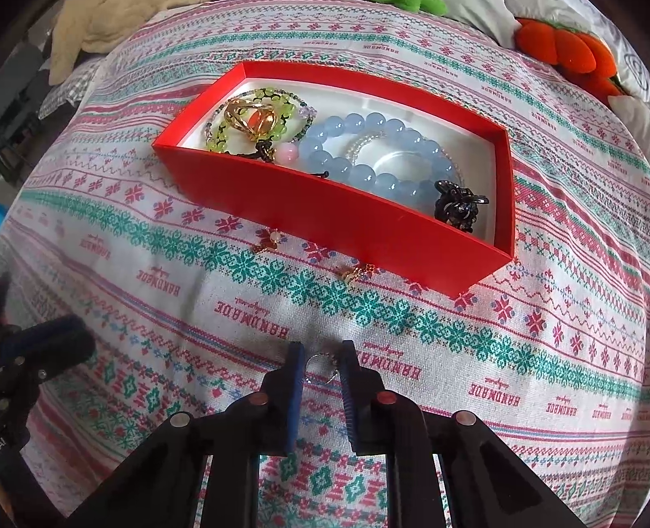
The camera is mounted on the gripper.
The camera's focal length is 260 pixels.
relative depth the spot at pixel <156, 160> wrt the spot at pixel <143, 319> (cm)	3.1
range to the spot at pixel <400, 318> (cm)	12.4
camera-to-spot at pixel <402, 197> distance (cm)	10.6
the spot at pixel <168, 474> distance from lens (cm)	3.9
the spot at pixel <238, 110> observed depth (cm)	13.1
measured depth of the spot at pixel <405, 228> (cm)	9.5
